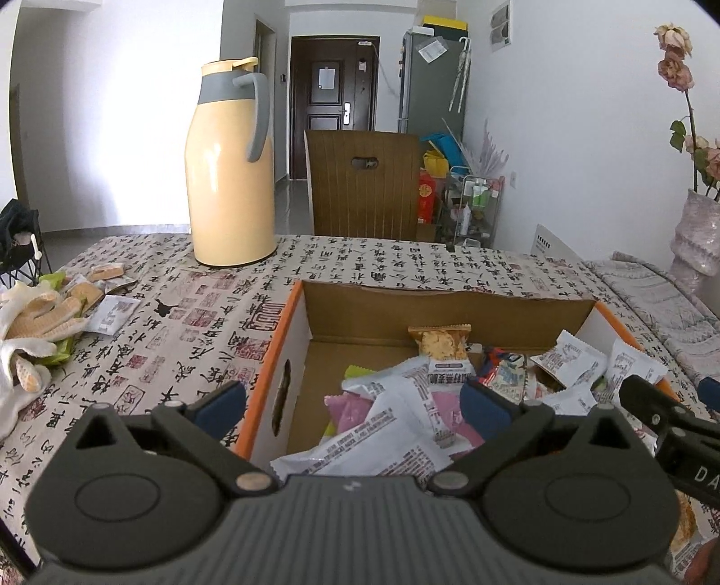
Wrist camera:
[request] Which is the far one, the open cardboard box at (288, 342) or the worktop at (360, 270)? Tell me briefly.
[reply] The worktop lies farther out.
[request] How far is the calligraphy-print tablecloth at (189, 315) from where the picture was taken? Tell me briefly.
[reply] Maybe 0.371 m.
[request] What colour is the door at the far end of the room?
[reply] The door is dark brown.
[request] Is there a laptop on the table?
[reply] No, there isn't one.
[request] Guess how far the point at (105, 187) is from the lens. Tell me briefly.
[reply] Depth: 2.425 m.
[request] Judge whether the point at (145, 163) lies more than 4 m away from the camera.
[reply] no
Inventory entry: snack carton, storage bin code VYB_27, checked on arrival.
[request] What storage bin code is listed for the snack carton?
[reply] The storage bin code listed is VYB_27.
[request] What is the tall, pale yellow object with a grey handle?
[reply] It is a jug that looks like a vacuum flask.
